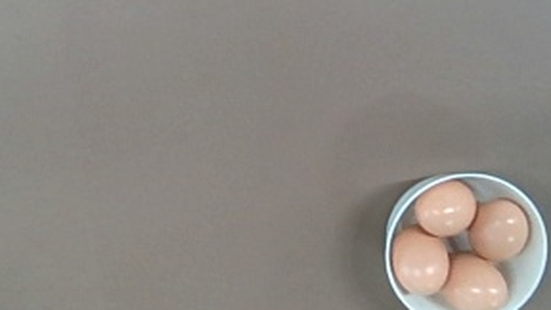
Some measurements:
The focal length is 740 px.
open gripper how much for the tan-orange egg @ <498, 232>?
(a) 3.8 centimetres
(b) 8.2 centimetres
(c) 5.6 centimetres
a
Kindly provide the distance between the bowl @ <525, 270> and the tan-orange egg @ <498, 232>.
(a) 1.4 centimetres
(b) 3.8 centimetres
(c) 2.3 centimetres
b
